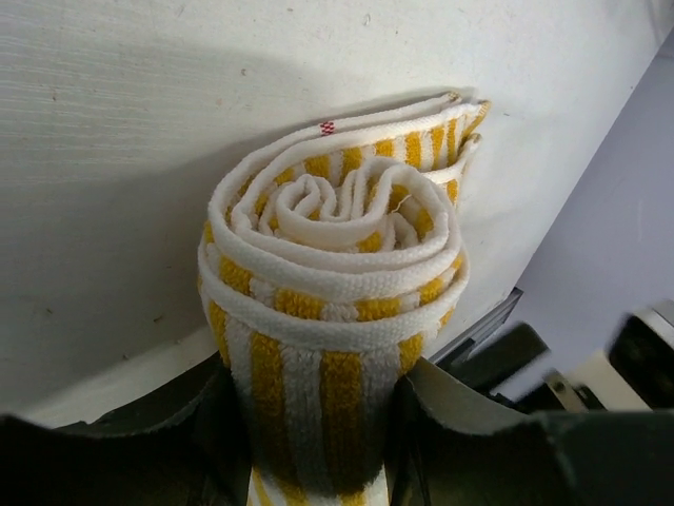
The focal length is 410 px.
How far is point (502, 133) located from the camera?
25.7cm

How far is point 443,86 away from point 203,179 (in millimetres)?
116

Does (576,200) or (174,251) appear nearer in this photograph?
(174,251)

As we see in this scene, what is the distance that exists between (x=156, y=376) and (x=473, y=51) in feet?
0.597

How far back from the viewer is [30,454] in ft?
0.111

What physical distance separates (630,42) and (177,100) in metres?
0.444

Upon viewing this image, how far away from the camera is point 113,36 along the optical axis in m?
0.077

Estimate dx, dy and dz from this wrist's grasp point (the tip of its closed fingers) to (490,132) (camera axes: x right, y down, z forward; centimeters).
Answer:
(9.4, -9.8, 9.3)

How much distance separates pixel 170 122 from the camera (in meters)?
0.095

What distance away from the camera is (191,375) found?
0.094 metres

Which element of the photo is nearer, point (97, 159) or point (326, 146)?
point (97, 159)

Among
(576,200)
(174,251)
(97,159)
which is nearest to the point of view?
(97,159)

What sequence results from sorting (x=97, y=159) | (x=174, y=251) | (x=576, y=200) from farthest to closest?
(x=576, y=200) > (x=174, y=251) > (x=97, y=159)

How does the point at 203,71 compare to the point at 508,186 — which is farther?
the point at 508,186

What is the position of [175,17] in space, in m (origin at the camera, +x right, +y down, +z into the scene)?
(-0.035, -0.049, 0.084)

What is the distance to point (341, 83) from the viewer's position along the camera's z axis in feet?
0.425

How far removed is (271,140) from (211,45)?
3.3 centimetres

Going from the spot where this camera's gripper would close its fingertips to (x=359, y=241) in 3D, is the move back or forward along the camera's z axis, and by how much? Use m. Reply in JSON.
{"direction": "back", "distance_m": 0.040}

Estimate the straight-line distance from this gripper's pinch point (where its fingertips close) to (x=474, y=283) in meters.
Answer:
0.314

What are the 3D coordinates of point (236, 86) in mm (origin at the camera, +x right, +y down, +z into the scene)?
(-27, -43, 103)

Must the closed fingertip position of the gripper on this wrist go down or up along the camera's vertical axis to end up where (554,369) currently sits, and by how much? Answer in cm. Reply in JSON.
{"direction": "down", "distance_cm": 17.9}

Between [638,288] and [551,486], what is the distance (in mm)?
731

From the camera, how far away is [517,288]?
732 millimetres

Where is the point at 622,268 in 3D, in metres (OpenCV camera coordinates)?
(0.429, 0.018, 0.625)

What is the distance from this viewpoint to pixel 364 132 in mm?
140

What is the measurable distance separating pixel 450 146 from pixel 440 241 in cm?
8.9

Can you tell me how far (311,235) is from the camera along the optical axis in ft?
0.342
